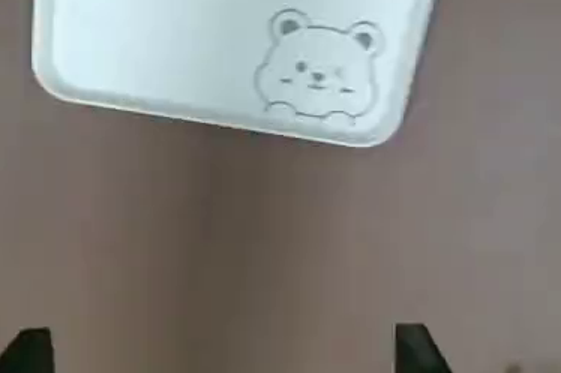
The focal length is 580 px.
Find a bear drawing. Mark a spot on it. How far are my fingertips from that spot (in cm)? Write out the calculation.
Where the fingertips would meet: at (229, 328), depth ≈ 15.6 cm
Bear drawing: at (314, 74), depth ≈ 48.6 cm
Ahead = object depth − fingertip depth = 48.6 − 15.6 = 33.0 cm
Right of the fingertips ≈ 5.3 cm
Down from the fingertips ≈ -9.7 cm
Straight-line distance = √(ahead² + right² + down²) = √(33.0² + 5.3² + (-9.7)²) = 34.8 cm
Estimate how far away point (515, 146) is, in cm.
50.5
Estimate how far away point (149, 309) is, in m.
0.57
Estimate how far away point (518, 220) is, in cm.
53.0
